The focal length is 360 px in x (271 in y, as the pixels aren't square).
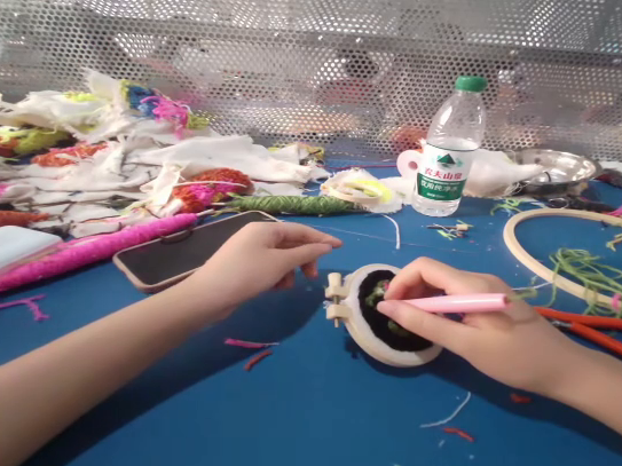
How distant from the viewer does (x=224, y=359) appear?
0.905 feet

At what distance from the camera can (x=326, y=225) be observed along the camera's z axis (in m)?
0.433

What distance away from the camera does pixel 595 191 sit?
55.4 centimetres

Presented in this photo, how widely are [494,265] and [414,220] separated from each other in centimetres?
11.9

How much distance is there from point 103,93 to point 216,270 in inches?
18.96

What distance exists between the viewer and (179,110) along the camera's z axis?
0.573 m

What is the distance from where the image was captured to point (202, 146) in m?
0.539

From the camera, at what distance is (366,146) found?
2.290ft

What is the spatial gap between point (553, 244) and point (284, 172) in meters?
0.366

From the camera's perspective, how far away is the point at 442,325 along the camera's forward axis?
0.722 feet

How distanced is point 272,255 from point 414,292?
105mm

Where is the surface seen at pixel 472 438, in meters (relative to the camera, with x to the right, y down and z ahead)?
(0.093, 0.154, 0.225)

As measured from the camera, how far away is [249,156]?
552 mm

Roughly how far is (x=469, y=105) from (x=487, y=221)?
197mm

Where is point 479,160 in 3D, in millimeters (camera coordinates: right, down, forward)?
(254, -144, 510)

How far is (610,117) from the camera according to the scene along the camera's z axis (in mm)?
1073

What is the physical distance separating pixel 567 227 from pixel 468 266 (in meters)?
0.192

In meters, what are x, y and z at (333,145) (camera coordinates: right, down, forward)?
(0.045, -0.238, 0.721)
